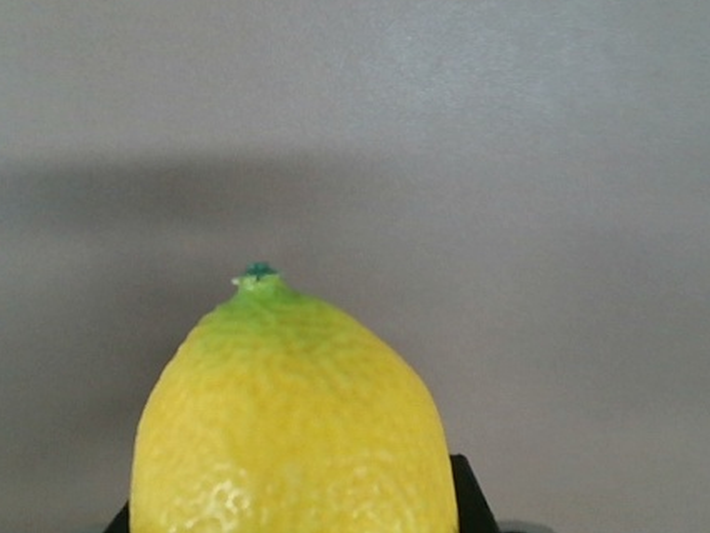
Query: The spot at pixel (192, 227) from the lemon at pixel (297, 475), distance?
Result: ~19.3 centimetres.
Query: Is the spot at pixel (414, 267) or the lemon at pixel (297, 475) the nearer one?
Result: The lemon at pixel (297, 475).
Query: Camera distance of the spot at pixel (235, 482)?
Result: ~9.9 centimetres.
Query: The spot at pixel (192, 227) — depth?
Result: ~27.6 centimetres.
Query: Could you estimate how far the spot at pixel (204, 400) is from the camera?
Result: ~10.8 centimetres.
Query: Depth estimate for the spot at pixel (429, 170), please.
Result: ~27.3 centimetres.
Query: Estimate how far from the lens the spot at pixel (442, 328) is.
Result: ~28.9 centimetres.
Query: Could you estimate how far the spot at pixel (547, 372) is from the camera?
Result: ~29.5 centimetres.
